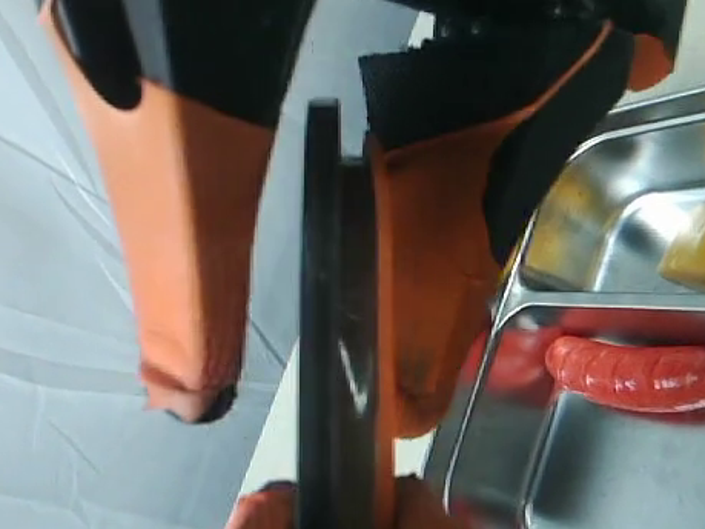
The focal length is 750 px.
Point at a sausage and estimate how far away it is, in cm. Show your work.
Position in the image: (625, 377)
Edges: (640, 410), (645, 348)
Apparent size = sqrt((645 - 640)**2 + (410 - 348)**2) = 62 px
Actual size ~ 2.7 cm
Depth = focal length * actual size / apparent size = 750 * 2.7 / 62 = 32.7 cm
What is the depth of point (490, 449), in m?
0.371
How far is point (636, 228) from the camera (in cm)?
38.4
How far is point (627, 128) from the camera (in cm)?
34.9
